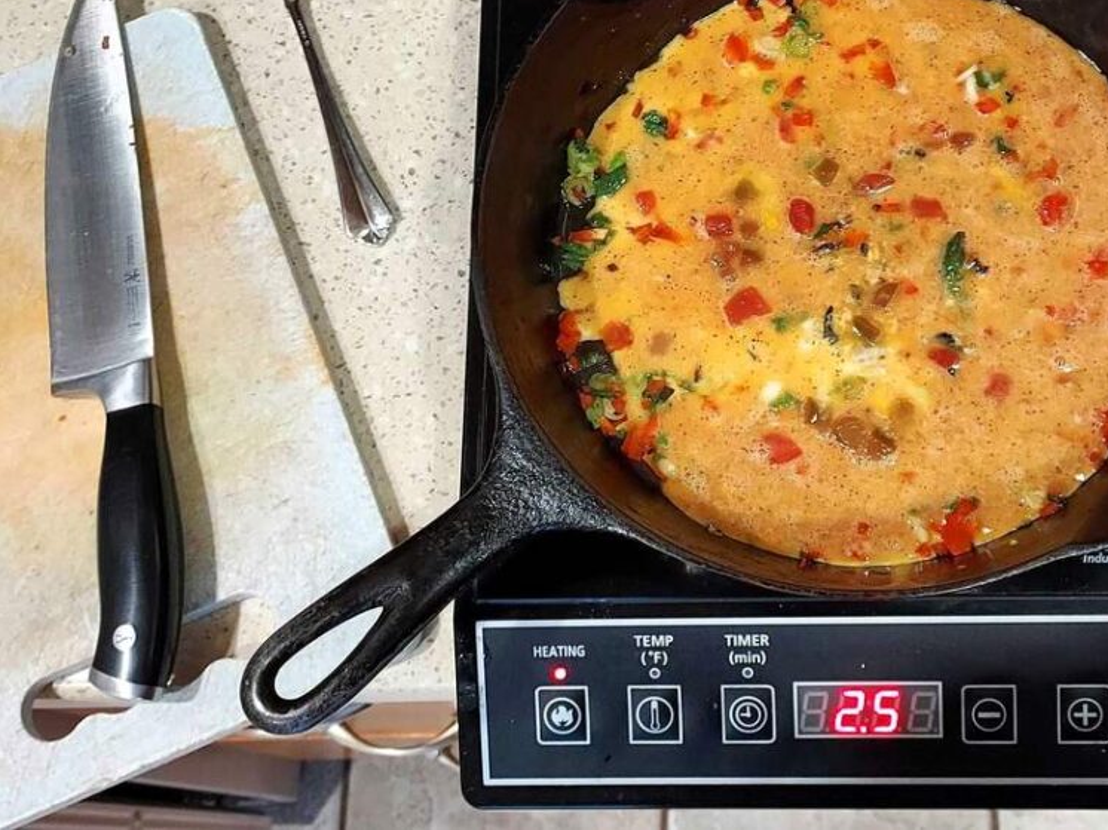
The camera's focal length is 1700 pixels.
What width must the gripper clear to close on the black knife handle near column 137, row 556?
A. 5.4 cm B. 3.3 cm C. 8.9 cm
B
The black knife handle near column 137, row 556 length?
A. 11.7 cm B. 6.9 cm
A
